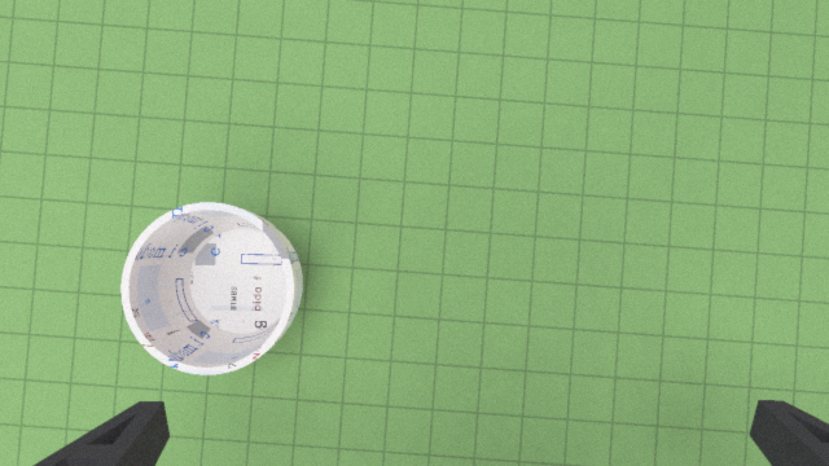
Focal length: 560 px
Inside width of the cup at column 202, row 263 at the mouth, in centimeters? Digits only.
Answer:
4.2
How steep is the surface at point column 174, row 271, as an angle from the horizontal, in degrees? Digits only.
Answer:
77
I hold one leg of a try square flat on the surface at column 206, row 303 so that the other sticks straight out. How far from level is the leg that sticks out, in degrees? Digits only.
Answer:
90
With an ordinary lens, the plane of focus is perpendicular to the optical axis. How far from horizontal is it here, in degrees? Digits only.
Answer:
1
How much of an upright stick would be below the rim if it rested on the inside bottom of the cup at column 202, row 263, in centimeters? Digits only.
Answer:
3.0
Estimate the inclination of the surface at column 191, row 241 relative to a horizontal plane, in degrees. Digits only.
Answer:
77
